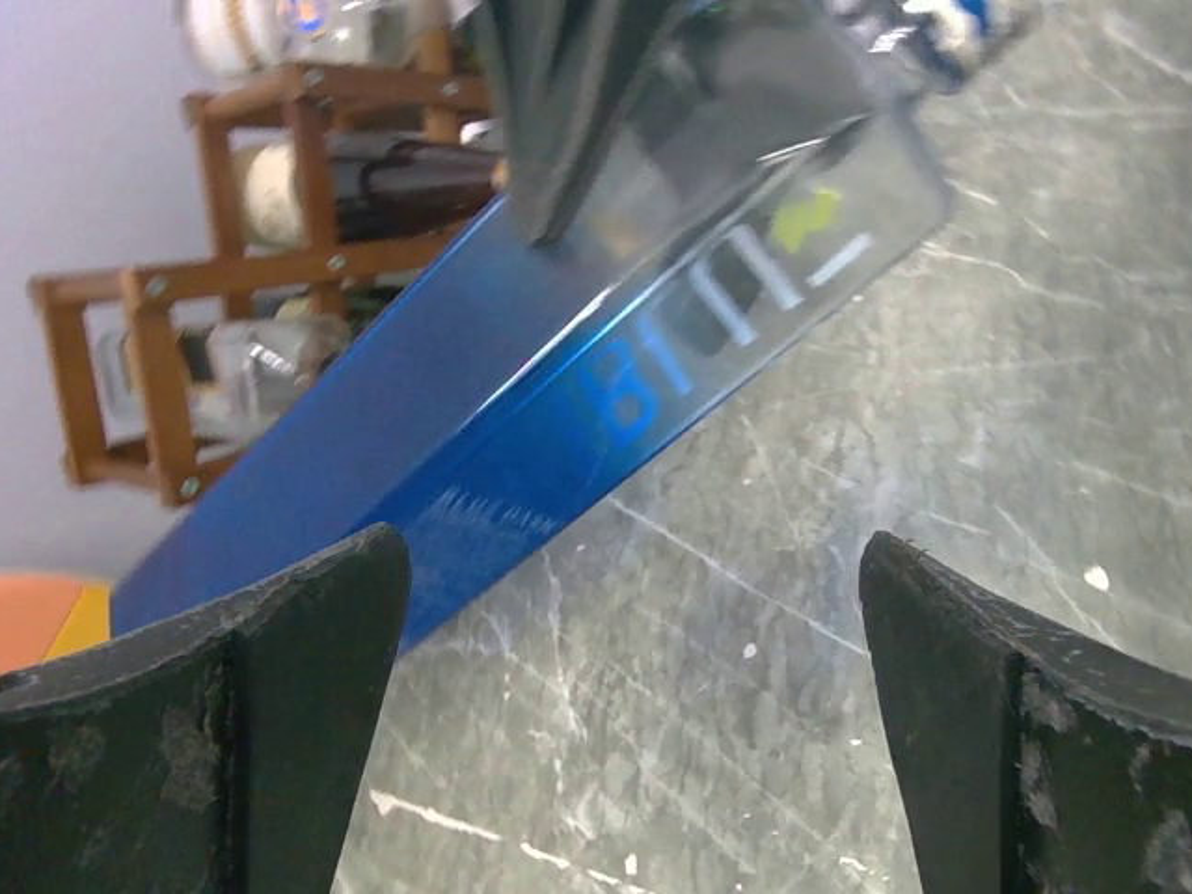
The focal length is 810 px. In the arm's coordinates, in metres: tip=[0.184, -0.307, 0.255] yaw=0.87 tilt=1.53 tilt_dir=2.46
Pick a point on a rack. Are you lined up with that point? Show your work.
Rack: pixel (313, 101)
Going straight down, the gripper lands at: (921, 816)
Offset right in the image ≈ -0.234 m
Offset up in the image ≈ 0.361 m
Image right, in the arm's axes = (cos(yaw), sin(yaw)) = (cos(0.87), sin(0.87)) = (0.645, 0.764)
Image up, in the arm's axes = (-sin(yaw), cos(yaw)) = (-0.764, 0.645)
Move = offset right × image right + offset up × image up = -0.234 × (0.645, 0.764) + 0.361 × (-0.764, 0.645) = (-0.427, 0.054) m
New position = tip + move = (0.184, -0.307) + (-0.427, 0.054) = (-0.243, -0.253) m
Distance to move = √((-0.427)² + 0.054²) = 0.430 m
Lined up (within 0.02 m)? 0.430 ≥ 0.02, so no
